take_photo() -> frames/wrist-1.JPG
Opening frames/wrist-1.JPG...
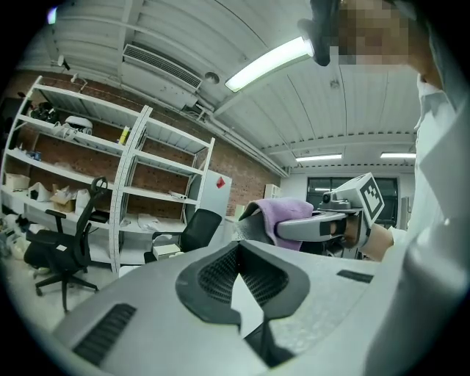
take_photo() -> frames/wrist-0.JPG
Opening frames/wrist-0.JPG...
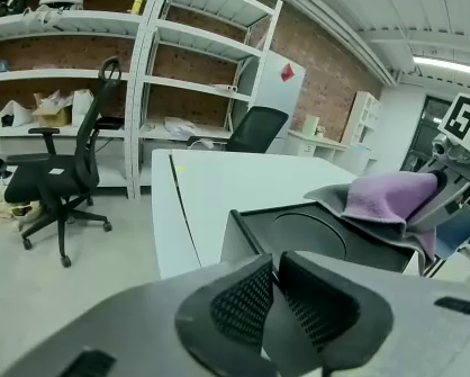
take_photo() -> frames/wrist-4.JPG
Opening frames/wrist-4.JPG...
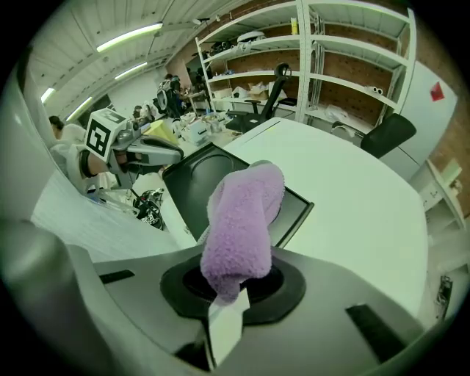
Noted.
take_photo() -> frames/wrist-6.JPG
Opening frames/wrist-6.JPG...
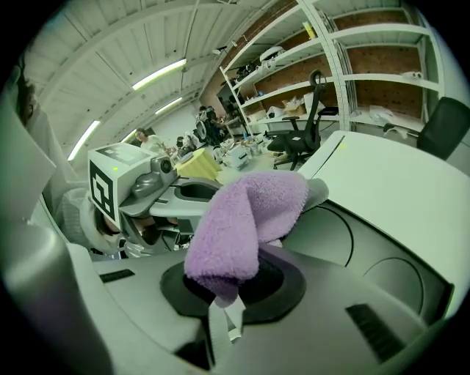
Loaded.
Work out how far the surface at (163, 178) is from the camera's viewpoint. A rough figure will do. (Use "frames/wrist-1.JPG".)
6 ft
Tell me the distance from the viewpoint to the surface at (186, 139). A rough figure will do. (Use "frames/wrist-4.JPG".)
7 ft
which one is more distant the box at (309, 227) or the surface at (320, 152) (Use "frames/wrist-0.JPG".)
The surface at (320, 152)
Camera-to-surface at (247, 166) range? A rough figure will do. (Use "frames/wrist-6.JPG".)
7 ft
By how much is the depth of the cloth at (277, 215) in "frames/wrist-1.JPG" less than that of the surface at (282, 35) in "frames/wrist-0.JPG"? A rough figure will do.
5 ft
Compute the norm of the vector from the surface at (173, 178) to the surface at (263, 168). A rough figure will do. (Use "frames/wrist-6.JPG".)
6 ft
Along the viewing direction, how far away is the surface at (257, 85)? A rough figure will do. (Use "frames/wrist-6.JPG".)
7 ft
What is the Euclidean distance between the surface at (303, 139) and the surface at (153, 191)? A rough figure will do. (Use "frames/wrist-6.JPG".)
5 ft
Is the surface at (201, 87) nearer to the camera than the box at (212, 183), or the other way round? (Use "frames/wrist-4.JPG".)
The box at (212, 183)
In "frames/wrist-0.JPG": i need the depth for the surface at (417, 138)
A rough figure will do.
8 ft
